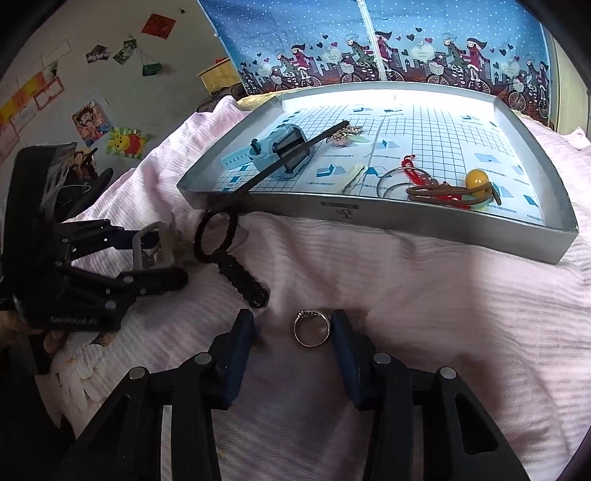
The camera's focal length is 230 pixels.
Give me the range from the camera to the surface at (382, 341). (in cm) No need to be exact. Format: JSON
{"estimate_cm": 9}

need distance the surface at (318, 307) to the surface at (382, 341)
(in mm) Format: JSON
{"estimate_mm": 38}

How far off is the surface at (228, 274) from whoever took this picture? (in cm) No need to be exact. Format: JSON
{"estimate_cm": 15}

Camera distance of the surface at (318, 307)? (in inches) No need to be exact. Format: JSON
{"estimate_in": 4}

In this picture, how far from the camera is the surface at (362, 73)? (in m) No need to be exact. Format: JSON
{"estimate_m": 0.72}

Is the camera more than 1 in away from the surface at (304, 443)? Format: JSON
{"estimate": true}

